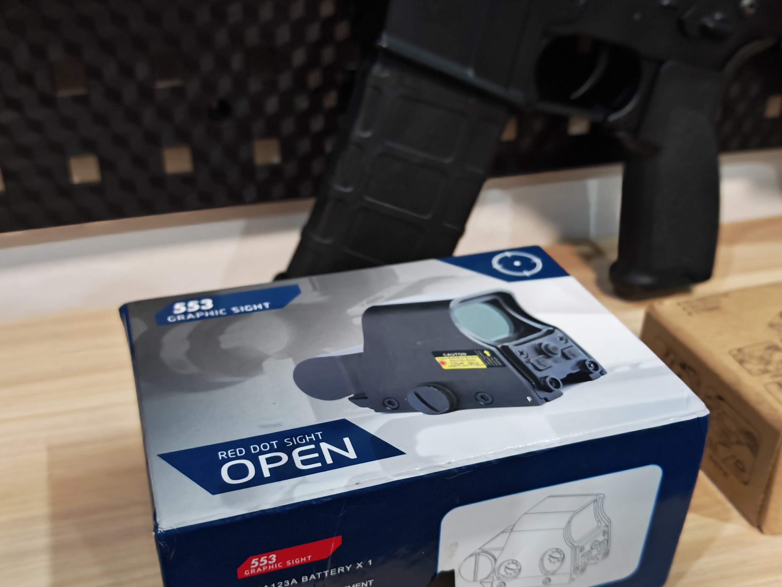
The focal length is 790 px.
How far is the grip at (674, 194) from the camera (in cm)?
39.6
